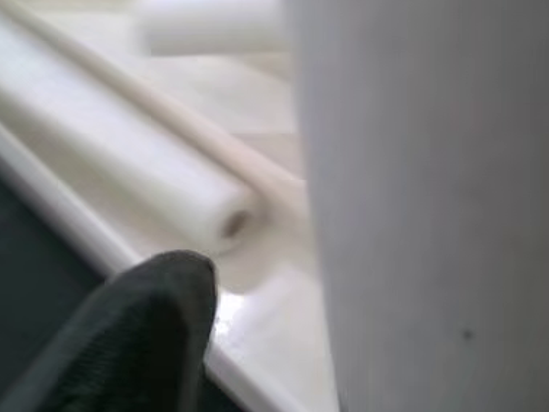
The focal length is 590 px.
Operator: Report the depth value at the spot at <493, 105>. Answer in a sentence.
Robot: I'd estimate 0.045 m.
Operator: What's nearer the camera in this picture, the spot at <429, 171> or the spot at <177, 283>? Tell me briefly.
Robot: The spot at <429, 171>, it seems.
Operator: What's the z-distance of the spot at <538, 306> from the camera? Tell me briefly.
Robot: About 0.053 m from the camera.
Operator: Depth estimate for the spot at <542, 99>, please. Tell me briefly.
Robot: About 0.043 m.
Operator: From this vantage point, how far off is the spot at <504, 109>? Tell me briefly.
Robot: Looks like 0.045 m.
Operator: How far is the spot at <185, 277> from me, looking through this camera? Tell me briefly.
Robot: 0.084 m or so.
Operator: Report the point-to-point distance between the spot at <538, 306> and the spot at <542, 99>. Answer in a sentence.
Robot: It's about 0.021 m.
